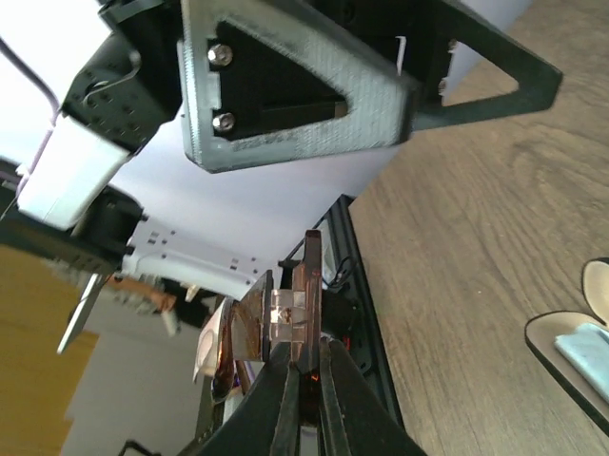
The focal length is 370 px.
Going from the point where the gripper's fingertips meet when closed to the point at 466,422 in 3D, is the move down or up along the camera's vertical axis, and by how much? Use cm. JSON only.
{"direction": "down", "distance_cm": 15.5}

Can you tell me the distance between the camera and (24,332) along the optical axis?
10.300 ft

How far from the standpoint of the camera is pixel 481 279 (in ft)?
1.353

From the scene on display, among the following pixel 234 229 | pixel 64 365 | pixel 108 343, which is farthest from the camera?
pixel 108 343

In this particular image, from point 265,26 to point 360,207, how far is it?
24.59 inches

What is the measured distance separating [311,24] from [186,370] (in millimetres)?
3955

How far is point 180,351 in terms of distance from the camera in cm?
363.8

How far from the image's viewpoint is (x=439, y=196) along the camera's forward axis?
0.532 m

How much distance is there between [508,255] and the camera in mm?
396

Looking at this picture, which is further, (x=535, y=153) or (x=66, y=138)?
(x=535, y=153)

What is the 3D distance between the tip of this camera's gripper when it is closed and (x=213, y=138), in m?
0.082

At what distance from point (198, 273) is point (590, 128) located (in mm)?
460

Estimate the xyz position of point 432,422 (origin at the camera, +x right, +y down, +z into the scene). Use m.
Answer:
(0.138, 0.207, 0.391)

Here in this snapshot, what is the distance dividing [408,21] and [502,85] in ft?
1.358

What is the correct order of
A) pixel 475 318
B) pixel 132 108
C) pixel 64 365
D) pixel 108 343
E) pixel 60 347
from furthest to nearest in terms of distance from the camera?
1. pixel 108 343
2. pixel 64 365
3. pixel 60 347
4. pixel 475 318
5. pixel 132 108

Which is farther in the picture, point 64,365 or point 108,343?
point 108,343

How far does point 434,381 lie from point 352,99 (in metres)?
0.396

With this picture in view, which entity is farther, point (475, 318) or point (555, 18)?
point (555, 18)

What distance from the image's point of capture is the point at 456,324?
417 millimetres

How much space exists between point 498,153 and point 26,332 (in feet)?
12.702

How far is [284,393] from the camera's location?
67mm

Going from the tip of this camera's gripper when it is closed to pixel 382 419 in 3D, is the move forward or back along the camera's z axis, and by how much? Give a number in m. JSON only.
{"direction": "back", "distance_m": 0.037}

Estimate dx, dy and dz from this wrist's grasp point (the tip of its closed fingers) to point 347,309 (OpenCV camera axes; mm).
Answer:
(67, 89, 470)

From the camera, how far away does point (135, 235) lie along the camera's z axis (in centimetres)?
44.0

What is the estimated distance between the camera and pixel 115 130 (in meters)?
0.269

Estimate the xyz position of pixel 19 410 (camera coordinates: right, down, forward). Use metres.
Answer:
(-2.281, 1.476, 2.964)

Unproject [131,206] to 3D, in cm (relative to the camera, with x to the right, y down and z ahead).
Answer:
(-20.6, -2.6, 44.6)
